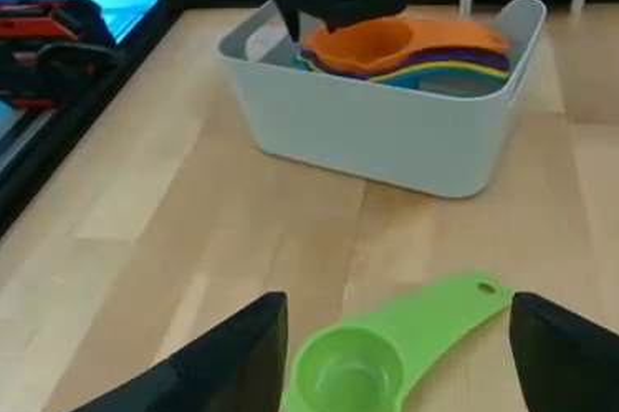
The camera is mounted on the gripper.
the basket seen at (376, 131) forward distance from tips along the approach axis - 23.0cm
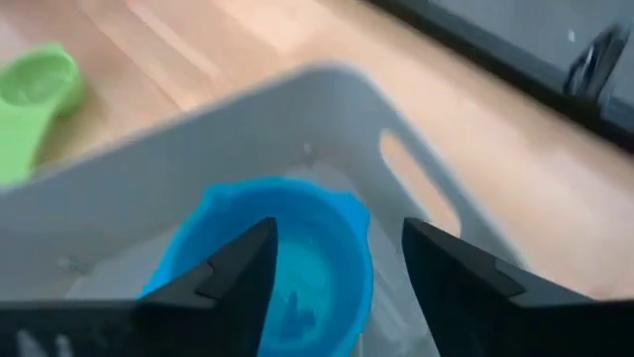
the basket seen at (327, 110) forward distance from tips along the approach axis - 7.9cm
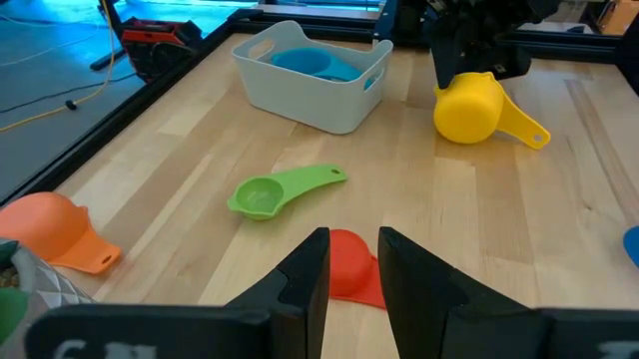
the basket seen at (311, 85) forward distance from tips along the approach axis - 30.8cm
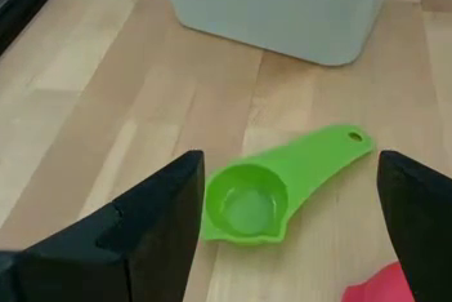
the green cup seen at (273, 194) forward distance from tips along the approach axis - 12.1cm
